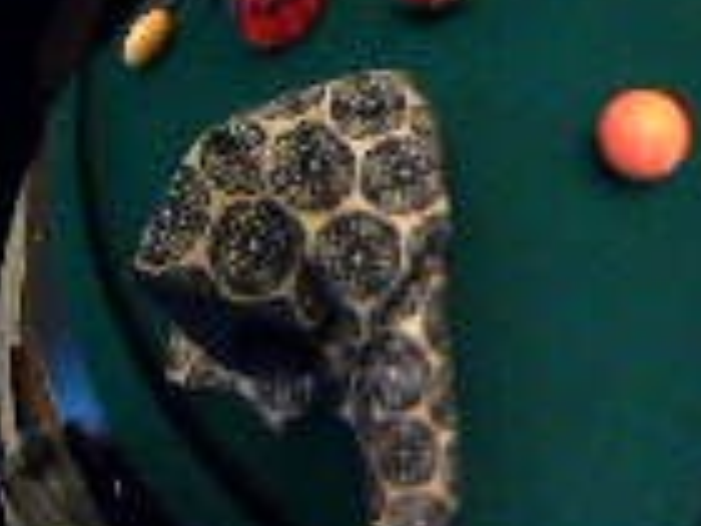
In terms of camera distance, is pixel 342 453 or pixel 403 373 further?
pixel 342 453

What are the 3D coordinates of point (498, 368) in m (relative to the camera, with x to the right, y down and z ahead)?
(0.085, 0.063, 0.214)

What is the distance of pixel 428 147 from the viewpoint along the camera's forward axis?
18.7 cm

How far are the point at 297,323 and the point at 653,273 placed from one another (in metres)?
0.21

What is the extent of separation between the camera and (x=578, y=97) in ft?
0.77

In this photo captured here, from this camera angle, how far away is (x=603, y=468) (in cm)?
17.6

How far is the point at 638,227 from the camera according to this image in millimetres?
200

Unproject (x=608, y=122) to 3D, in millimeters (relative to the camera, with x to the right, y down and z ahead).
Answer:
(141, -93, 189)

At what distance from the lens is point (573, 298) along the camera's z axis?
0.21m

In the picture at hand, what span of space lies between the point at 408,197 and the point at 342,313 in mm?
62

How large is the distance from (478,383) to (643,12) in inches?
13.43

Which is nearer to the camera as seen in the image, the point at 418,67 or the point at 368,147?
the point at 368,147

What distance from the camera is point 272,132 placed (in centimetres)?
17.1

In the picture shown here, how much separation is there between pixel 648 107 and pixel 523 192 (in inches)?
3.80

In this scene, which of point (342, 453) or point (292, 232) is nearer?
point (292, 232)

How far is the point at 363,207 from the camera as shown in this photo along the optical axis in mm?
179

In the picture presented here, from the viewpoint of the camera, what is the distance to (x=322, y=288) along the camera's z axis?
0.631 ft

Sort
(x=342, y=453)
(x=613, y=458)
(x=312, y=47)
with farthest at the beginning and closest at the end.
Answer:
(x=312, y=47) > (x=342, y=453) > (x=613, y=458)

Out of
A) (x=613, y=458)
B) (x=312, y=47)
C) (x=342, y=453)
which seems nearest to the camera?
(x=613, y=458)

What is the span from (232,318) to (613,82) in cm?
28.7

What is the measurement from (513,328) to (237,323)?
0.500ft

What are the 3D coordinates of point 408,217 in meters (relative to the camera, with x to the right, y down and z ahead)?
(0.025, -0.020, 0.176)

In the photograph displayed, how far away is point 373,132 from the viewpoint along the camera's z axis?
7.41 inches
